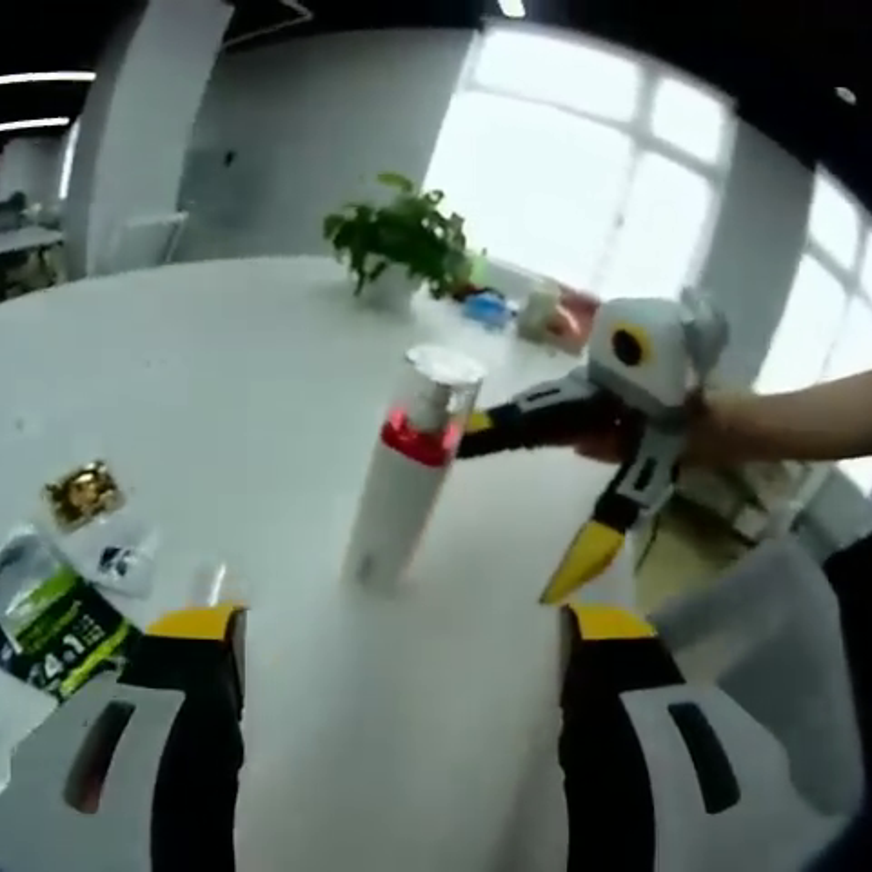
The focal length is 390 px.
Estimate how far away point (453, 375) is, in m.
0.18
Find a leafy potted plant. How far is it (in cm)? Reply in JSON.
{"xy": [398, 246], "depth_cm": 79.5}
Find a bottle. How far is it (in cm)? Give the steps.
Pixel: (422, 427)
Opposite edges: (373, 457), (441, 480)
Span in pixels = √((441 − 373)² + (480 − 457)²) = 72 px
Actual span ≈ 3.8 cm
Distance = focal length × actual span / span in pixels = 390 × 3.8 / 72 = 20.6 cm
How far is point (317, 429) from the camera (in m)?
0.41
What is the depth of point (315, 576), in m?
0.25
